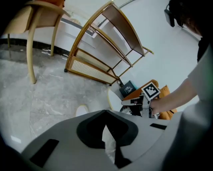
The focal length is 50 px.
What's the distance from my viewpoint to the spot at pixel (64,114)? Approximately 0.24 m.
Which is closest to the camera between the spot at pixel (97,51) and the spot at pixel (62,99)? The spot at pixel (62,99).
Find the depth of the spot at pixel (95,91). Approximately 0.55 m.
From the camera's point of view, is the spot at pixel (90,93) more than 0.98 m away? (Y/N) N.
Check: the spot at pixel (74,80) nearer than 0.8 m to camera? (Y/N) Y.
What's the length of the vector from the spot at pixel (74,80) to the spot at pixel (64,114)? Approximately 0.31 m.
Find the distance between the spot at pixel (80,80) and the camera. Approximately 0.49 m.
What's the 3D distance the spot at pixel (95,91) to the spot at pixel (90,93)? Approximately 0.07 m.
